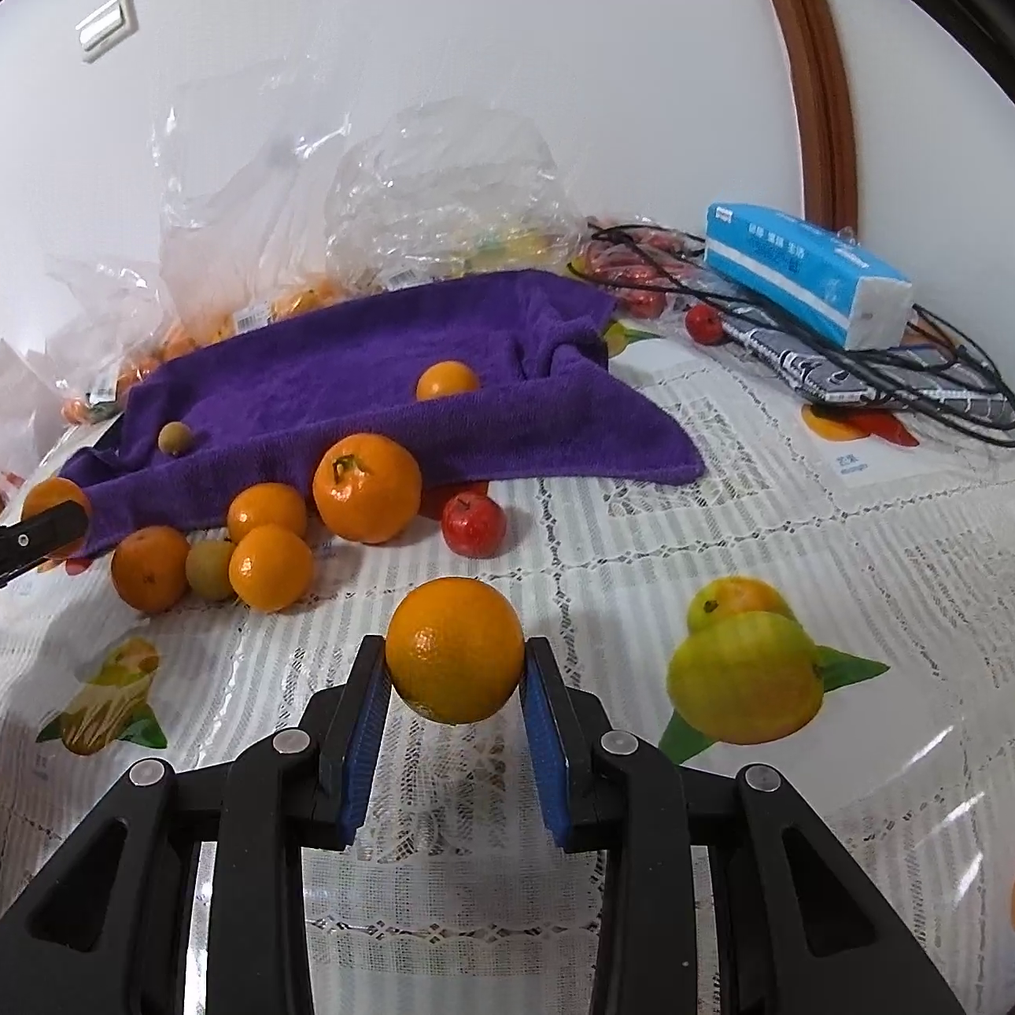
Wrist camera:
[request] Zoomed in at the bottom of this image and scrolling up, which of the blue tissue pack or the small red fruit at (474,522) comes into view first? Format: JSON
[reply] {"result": "the small red fruit"}
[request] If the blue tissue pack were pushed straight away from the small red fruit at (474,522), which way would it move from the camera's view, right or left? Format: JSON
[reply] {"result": "right"}
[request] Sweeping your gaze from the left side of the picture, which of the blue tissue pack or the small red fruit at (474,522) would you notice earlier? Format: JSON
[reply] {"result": "the small red fruit"}
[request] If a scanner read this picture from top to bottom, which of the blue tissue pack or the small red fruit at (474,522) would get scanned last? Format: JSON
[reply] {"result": "the small red fruit"}
